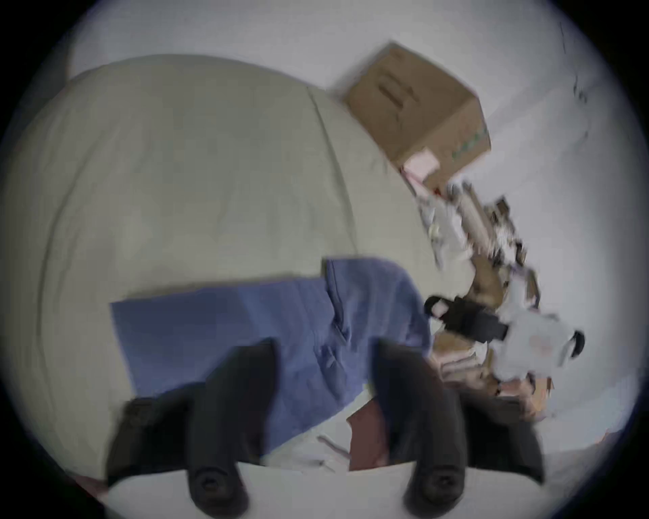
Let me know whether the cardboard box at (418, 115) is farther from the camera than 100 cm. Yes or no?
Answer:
No
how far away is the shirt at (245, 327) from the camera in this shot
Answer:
The depth is 17.8 cm.
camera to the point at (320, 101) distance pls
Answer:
The depth is 66.3 cm.
